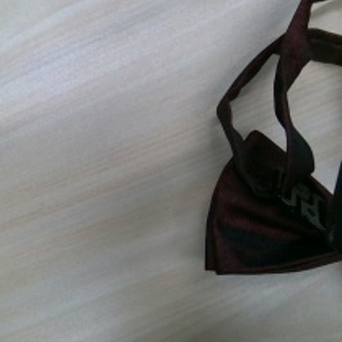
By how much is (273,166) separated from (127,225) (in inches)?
2.52

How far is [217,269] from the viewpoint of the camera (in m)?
0.145

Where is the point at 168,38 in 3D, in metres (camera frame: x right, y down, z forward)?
(-0.001, -0.057, 0.153)

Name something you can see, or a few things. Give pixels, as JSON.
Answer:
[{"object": "bow tie", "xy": [264, 220]}]

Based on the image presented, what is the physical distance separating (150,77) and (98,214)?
0.063 meters

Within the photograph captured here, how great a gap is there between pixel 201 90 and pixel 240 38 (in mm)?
28

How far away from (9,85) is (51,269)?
0.271ft

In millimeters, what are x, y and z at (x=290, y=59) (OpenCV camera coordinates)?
(43, -40, 133)

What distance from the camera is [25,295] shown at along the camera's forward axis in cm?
14.5

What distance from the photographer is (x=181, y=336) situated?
0.485 ft

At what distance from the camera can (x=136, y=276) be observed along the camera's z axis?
148mm

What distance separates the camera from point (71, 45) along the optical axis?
150 mm

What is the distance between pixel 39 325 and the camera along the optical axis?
0.145m

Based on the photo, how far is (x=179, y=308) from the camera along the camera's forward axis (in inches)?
5.83

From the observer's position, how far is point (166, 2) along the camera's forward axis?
15.3cm
